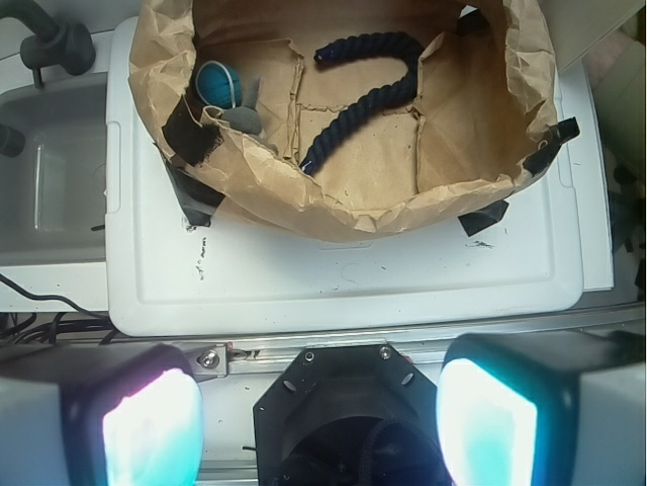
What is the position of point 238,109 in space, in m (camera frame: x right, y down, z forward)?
(-0.053, -0.105, 0.251)

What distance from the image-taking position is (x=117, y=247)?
11.17 inches

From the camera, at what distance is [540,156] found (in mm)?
158

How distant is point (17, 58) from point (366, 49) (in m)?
0.361

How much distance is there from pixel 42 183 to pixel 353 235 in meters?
0.349

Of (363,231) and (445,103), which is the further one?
(445,103)

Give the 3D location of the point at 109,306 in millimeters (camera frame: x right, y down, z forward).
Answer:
(-171, 50, 282)

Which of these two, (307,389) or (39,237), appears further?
(39,237)

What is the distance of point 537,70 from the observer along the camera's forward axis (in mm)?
182

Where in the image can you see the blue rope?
(375, 95)

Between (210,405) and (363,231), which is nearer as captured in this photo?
(363,231)

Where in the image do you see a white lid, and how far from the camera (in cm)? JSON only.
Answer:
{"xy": [354, 277], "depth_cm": 28.1}

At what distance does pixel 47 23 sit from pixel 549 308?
0.504 meters

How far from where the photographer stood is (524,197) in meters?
0.285

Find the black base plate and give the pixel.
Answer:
[344,390]

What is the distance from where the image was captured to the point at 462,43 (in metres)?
0.275

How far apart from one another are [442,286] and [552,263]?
10.3 centimetres

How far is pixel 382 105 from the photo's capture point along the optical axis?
0.278 metres

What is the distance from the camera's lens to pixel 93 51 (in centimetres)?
30.7

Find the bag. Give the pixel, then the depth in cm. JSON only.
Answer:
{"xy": [334, 208], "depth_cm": 15.6}

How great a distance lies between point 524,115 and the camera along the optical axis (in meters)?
0.193

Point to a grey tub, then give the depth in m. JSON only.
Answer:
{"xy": [51, 172], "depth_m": 0.332}
